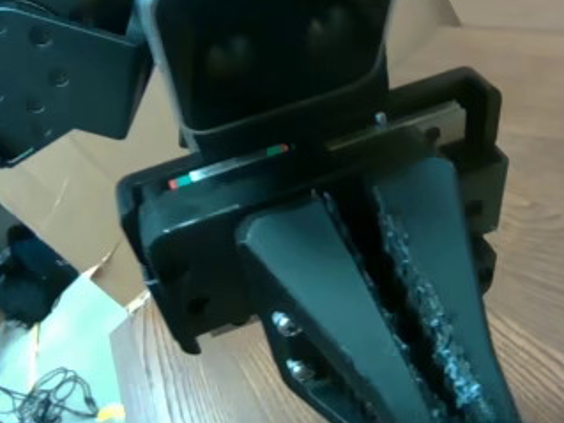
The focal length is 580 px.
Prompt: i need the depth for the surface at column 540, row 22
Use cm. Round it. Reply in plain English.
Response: Along the camera's viewing axis, the surface at column 540, row 22 is 83 cm out.

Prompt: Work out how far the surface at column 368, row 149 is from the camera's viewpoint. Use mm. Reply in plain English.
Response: In camera coordinates, the surface at column 368, row 149 has a depth of 136 mm.

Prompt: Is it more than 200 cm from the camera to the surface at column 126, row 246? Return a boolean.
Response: false

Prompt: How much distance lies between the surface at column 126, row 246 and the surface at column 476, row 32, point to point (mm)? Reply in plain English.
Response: Between the surface at column 126, row 246 and the surface at column 476, row 32, the distance is 680 mm.

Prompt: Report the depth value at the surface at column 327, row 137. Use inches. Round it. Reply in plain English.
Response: Looking through the camera, the surface at column 327, row 137 is about 6 in away.

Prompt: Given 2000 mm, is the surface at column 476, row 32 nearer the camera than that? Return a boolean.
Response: true

